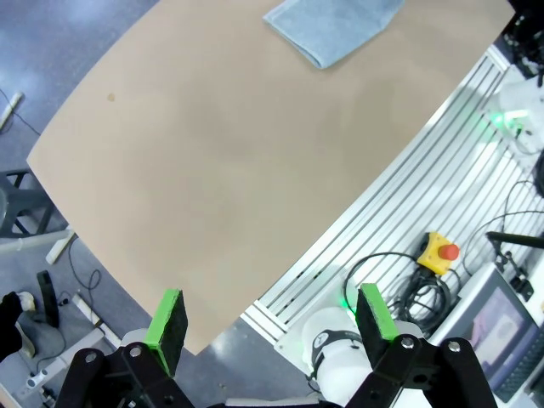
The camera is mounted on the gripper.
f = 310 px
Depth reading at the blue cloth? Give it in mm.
I'd estimate 539 mm.
